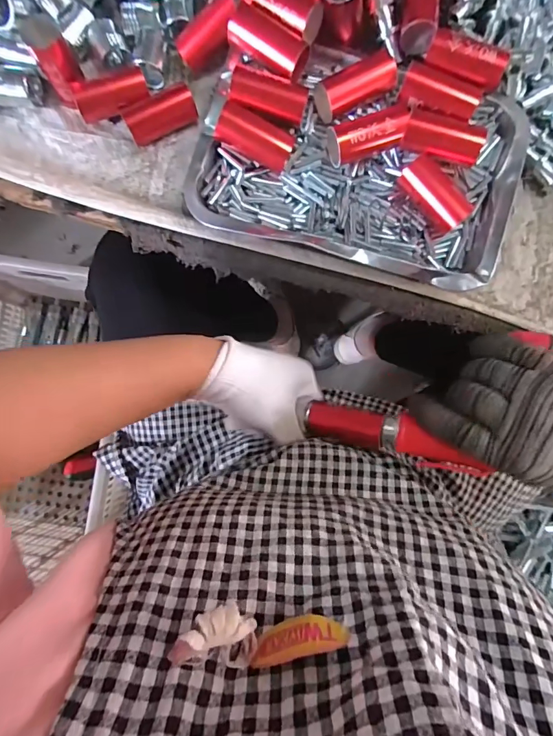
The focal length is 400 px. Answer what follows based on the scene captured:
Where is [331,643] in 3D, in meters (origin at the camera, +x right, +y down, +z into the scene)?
(0.022, 0.113, 0.164)

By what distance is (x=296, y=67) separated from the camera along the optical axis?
0.314 m

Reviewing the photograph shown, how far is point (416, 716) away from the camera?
127mm

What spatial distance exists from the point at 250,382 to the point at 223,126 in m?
0.200

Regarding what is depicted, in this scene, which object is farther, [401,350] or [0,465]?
[401,350]

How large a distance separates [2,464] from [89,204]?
0.728ft

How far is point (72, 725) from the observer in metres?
0.136

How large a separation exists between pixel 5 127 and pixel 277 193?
248mm

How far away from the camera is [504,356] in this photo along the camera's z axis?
0.896ft

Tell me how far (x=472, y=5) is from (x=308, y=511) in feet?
1.410

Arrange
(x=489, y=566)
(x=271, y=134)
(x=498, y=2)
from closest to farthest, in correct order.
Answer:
(x=489, y=566), (x=271, y=134), (x=498, y=2)

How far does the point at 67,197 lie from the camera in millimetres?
346

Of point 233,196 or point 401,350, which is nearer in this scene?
point 233,196

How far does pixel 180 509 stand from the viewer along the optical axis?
0.245 meters

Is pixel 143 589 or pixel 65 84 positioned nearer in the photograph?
pixel 143 589

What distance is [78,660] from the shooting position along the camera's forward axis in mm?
157

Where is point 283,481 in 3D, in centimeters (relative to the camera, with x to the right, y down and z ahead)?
(0.5, 8.6, 30.3)

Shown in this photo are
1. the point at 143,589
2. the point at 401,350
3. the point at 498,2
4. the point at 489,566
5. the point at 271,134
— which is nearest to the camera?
the point at 143,589

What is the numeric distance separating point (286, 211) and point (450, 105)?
0.151m

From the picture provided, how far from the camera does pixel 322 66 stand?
0.342 metres

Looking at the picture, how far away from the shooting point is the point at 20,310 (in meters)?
0.928

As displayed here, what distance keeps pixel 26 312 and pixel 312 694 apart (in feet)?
3.365

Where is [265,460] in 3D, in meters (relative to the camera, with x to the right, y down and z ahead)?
(-0.009, 0.074, 0.322)
